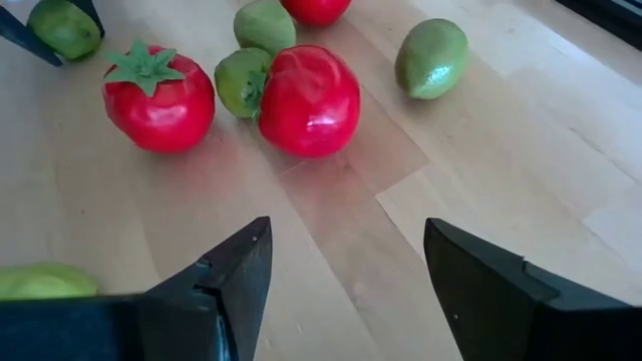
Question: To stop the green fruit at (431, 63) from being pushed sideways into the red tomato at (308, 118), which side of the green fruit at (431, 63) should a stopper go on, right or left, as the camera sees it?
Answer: left

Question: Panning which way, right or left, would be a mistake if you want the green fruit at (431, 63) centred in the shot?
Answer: left

